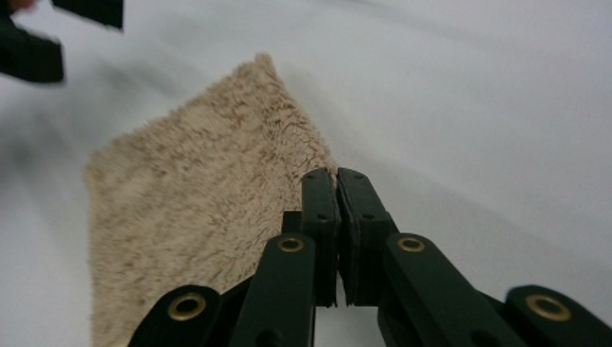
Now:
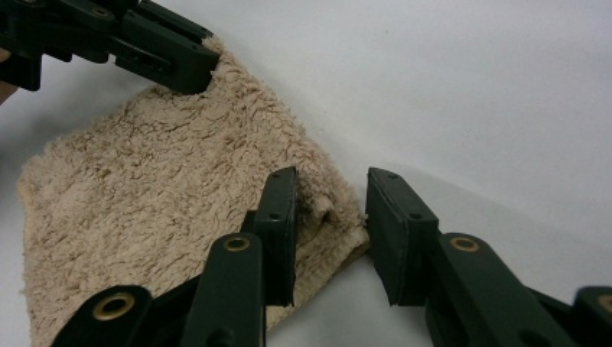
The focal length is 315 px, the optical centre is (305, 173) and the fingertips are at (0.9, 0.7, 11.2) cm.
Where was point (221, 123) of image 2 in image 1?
[257, 136]
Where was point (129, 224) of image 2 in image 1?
[177, 219]
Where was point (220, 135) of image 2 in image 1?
[255, 147]
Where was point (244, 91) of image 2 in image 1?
[281, 105]
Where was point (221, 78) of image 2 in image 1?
[260, 86]
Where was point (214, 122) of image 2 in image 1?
[251, 134]
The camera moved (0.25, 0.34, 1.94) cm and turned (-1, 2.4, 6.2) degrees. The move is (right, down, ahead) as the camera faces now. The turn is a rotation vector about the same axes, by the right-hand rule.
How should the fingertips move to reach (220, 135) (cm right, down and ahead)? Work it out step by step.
Same point in image 1: (255, 147)
Lens distortion: small, but the point shifts too little to triangulate reliably
Depth ≈ 14.0 cm
Right of the camera = (x − centre x) × depth ÷ focal length = (220 − 305) × 14.0 ÷ 315 = -3.8 cm
Down from the camera = (y − centre y) × depth ÷ focal length = (135 − 173) × 14.0 ÷ 315 = -1.7 cm
From the fingertips = (right, down, depth) − fingertips = (-3.8, -1.7, 14.0) − (0.9, 0.7, 11.2) = (-4.7, -2.4, 2.8) cm
If I closed now, would that point be between the fingertips? no
